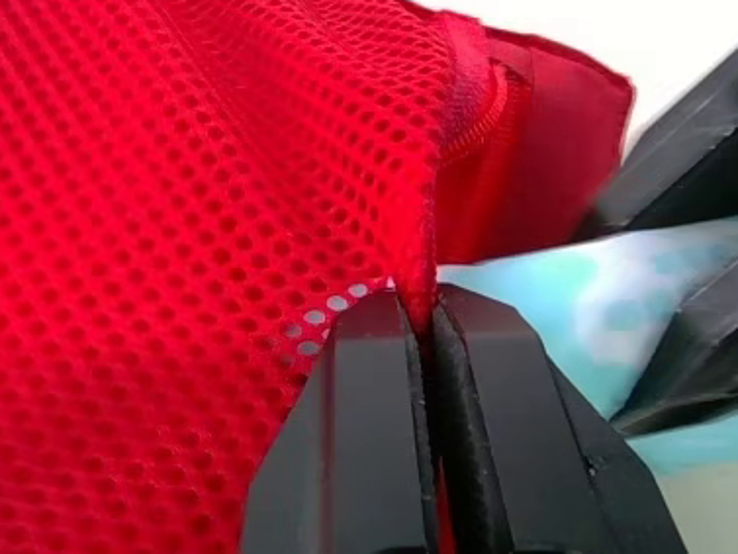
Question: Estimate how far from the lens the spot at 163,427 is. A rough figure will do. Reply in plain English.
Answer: The spot at 163,427 lies at roughly 10 cm from the camera.

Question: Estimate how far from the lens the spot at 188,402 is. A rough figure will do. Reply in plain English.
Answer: The spot at 188,402 lies at roughly 10 cm from the camera.

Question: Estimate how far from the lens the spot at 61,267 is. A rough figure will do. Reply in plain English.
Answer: The spot at 61,267 lies at roughly 11 cm from the camera.

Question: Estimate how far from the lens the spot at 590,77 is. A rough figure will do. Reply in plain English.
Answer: The spot at 590,77 lies at roughly 15 cm from the camera.

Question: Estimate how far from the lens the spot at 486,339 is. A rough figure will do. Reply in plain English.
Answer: The spot at 486,339 lies at roughly 8 cm from the camera.

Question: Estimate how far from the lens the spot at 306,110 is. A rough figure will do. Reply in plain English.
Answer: The spot at 306,110 lies at roughly 12 cm from the camera.

